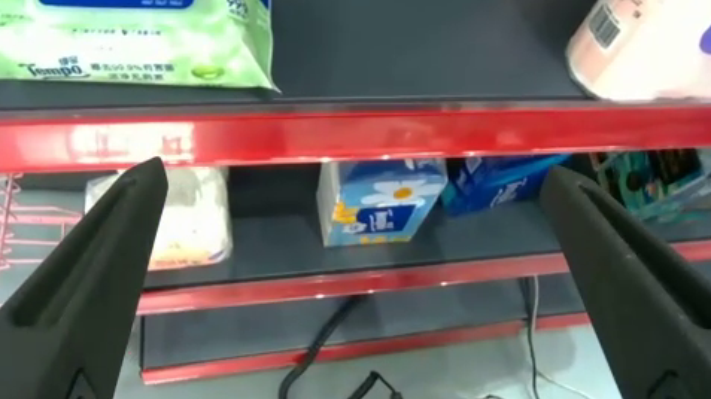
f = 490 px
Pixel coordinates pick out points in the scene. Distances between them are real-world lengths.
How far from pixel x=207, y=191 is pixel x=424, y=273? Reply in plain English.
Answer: The distance is about 35.8 cm.
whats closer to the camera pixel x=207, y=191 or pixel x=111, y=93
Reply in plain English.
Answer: Pixel x=111, y=93 is closer to the camera.
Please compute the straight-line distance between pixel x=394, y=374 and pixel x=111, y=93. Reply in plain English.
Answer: Estimated: 96.0 cm.
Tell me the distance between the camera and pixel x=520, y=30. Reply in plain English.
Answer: About 42.0 cm from the camera.
